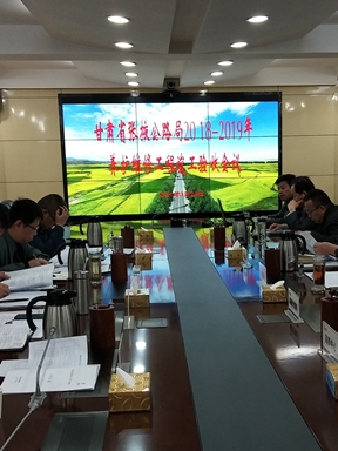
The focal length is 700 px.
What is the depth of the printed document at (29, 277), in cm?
362.5
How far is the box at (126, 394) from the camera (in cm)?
204.7
